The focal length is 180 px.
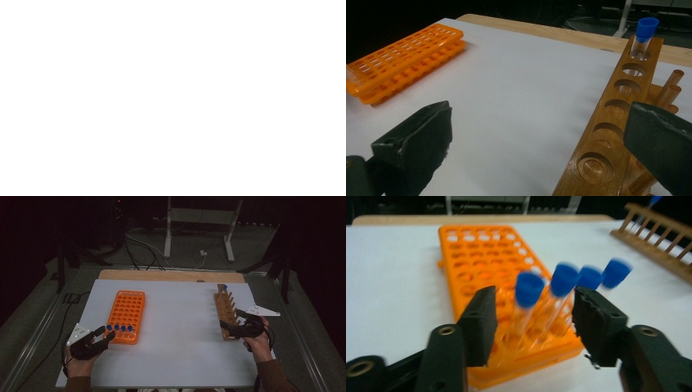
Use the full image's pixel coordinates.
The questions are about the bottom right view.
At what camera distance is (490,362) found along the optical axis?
135mm

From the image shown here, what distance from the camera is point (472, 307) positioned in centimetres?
8.1

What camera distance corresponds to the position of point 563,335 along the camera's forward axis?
0.543 feet

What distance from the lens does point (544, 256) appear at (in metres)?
0.36

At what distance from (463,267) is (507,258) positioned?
59 millimetres

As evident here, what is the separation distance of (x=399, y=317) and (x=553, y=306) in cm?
17.9

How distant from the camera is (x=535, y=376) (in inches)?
7.07

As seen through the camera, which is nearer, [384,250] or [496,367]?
[496,367]

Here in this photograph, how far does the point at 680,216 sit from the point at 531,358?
1189 millimetres

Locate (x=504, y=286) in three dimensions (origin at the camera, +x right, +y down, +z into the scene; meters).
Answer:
(-0.017, -0.008, 0.199)

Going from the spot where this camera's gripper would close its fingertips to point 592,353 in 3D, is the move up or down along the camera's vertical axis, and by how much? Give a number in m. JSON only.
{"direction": "down", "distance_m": 0.020}

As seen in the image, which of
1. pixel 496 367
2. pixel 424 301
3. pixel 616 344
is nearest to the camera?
pixel 616 344

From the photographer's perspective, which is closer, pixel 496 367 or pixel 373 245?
pixel 496 367

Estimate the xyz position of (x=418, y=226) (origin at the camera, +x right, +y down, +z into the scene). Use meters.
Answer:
(-0.202, -0.137, 0.355)

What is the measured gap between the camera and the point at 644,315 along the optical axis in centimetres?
27.9

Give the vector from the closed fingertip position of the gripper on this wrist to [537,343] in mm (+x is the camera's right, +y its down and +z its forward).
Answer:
(6, 35, 40)

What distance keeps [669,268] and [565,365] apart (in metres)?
0.38

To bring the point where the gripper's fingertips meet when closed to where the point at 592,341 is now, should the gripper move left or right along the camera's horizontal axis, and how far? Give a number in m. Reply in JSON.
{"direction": "right", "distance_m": 0.024}

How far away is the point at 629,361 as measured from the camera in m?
0.07

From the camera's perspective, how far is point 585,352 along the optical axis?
0.690 feet

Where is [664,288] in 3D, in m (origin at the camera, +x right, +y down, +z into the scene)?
(0.289, -0.013, 0.351)

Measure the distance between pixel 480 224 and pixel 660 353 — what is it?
47.1cm

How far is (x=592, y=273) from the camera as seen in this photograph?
12.2 cm

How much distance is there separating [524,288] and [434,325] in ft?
0.50

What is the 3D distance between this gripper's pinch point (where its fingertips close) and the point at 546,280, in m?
0.12

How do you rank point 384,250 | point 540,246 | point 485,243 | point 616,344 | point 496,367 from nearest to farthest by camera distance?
point 616,344, point 496,367, point 485,243, point 384,250, point 540,246

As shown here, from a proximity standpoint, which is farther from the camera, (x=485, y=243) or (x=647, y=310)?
(x=647, y=310)
